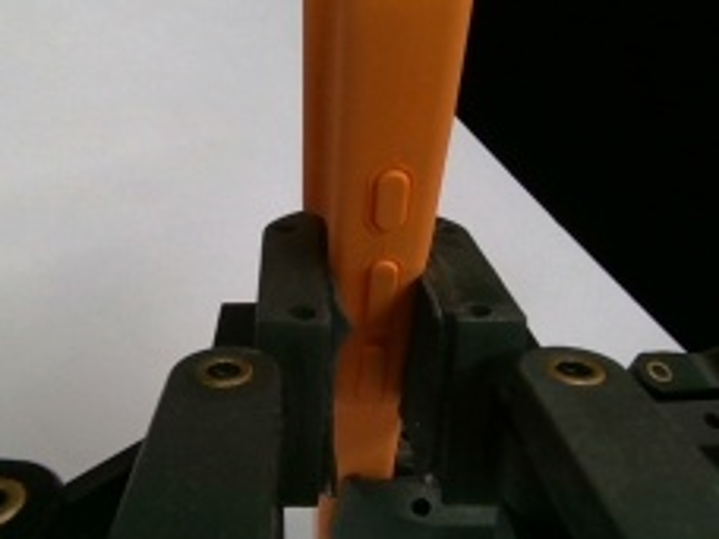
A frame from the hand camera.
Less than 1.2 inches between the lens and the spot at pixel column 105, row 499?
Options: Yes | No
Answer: No
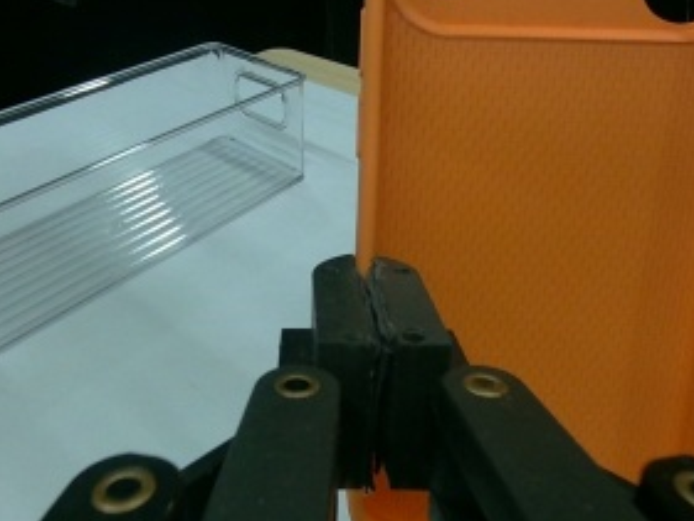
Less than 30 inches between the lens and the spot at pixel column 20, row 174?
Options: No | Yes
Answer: Yes
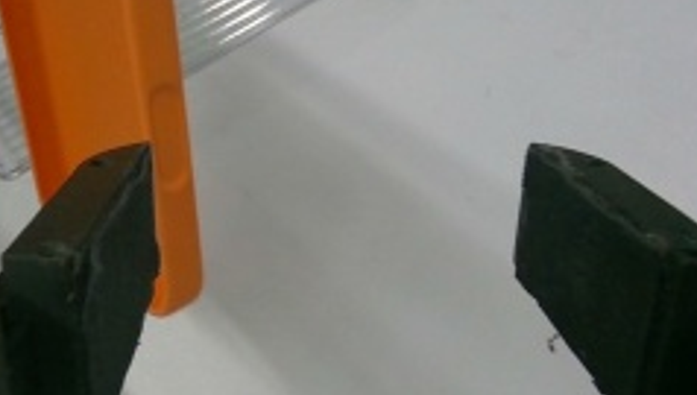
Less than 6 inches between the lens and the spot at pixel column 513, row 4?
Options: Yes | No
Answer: No
